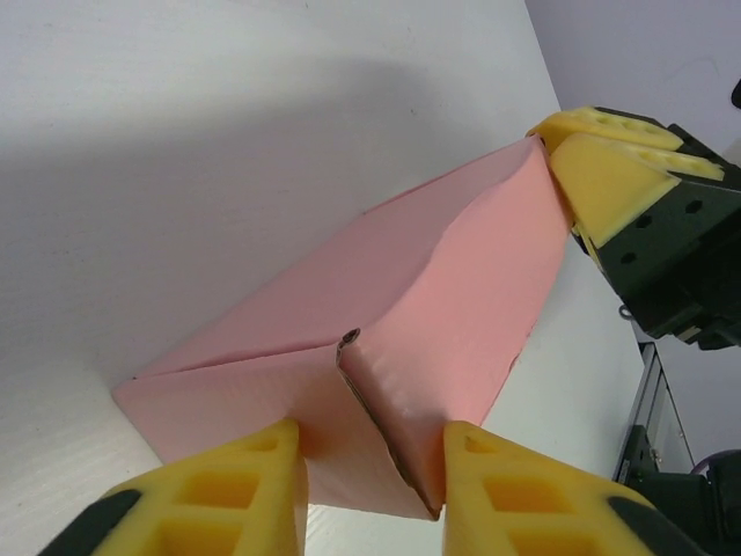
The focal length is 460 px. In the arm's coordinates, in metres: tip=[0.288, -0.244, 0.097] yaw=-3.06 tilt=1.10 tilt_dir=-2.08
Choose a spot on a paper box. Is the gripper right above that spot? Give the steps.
Paper box: pixel (389, 336)
Spot straight below the gripper: (376, 446)
Offset right in the image ≈ -0.011 m, ignoring height (the point only appears right of the landing spot because of the viewpoint)
Offset up in the image ≈ 0.019 m
Image right, in the arm's axes = (cos(yaw), sin(yaw)) = (cos(-3.06), sin(-3.06)) = (-0.997, -0.082)
Image up, in the arm's axes = (-sin(yaw), cos(yaw)) = (0.082, -0.997)
Move = offset right · image right + offset up · image up = -0.011 · (-0.997, -0.082) + 0.019 · (0.082, -0.997) = (0.013, -0.018) m
New position = tip + move = (0.288, -0.244) + (0.013, -0.018) = (0.301, -0.262) m
Length of the move = √(0.013² + (-0.018)²) = 0.022 m
Lined up (within 0.02 m)? 0.022 ≥ 0.02, so no
